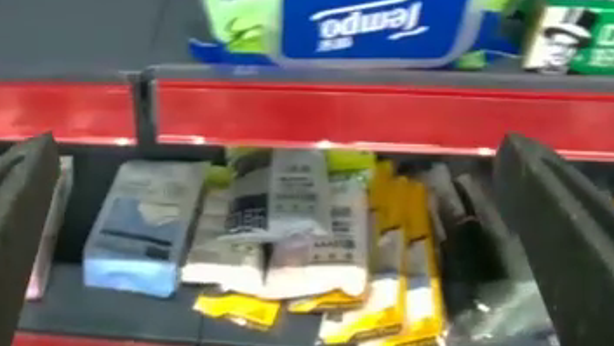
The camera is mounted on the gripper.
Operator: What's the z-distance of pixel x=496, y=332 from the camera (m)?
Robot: From the lens, pixel x=496, y=332 is about 0.708 m away.
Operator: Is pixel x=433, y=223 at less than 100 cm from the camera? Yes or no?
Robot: Yes.
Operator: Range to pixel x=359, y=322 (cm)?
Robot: Relative to the camera, pixel x=359, y=322 sits at a depth of 67.6 cm.
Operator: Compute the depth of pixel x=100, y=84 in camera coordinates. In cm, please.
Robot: Pixel x=100, y=84 sits 34.4 cm from the camera.
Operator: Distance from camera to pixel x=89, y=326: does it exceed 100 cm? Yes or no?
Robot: No.
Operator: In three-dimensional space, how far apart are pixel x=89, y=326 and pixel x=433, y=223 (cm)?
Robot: A string stretched from pixel x=89, y=326 to pixel x=433, y=223 would measure 45.3 cm.
